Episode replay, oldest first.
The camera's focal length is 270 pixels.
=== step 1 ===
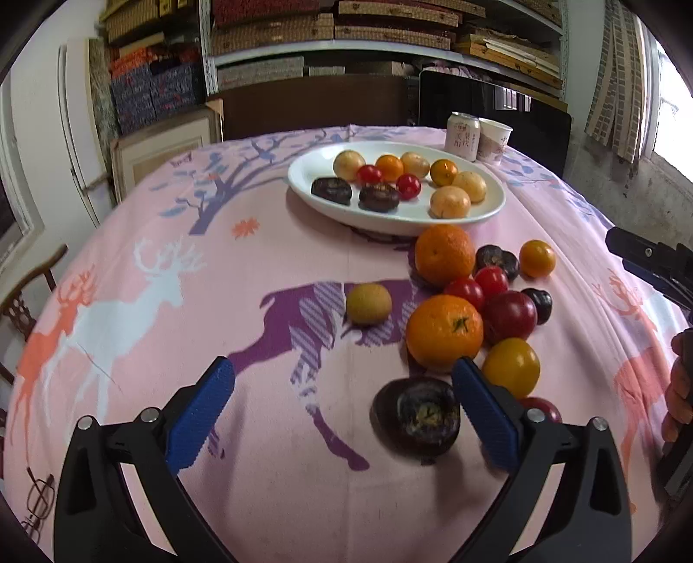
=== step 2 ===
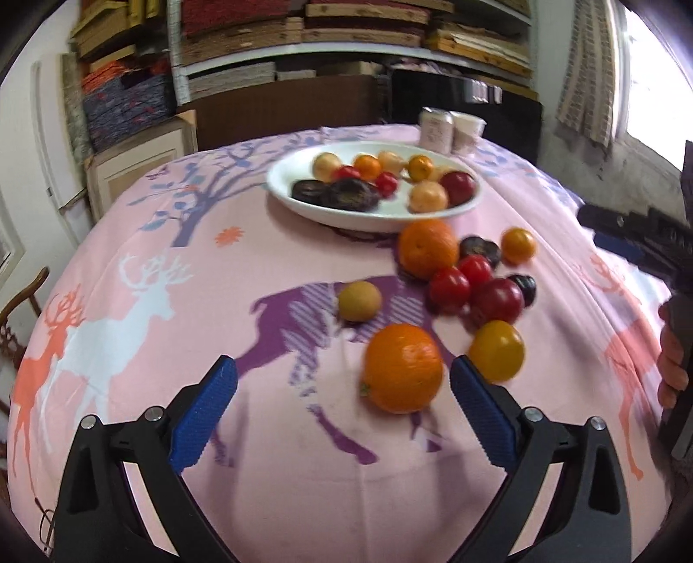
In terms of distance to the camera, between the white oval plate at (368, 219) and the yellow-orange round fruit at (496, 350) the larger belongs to the white oval plate.
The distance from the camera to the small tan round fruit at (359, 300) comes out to 167 mm.
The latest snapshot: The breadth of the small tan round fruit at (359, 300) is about 29 mm.
